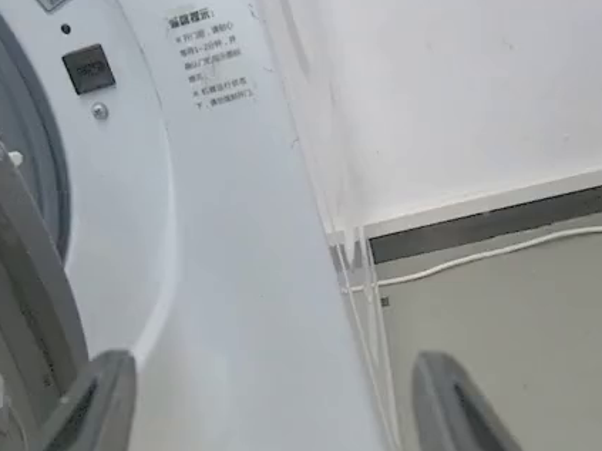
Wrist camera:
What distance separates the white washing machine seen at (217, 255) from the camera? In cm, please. It's 40.5 centimeters away.
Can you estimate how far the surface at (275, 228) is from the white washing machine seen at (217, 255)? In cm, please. Just about 3.8 centimeters.
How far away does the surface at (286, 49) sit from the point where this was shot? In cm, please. It's roughly 39.9 centimeters from the lens.
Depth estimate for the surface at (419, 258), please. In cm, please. Maybe 101.5 centimeters.
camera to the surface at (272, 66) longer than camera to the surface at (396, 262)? Nope
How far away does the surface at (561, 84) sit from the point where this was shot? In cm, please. Its depth is about 91.2 centimeters.
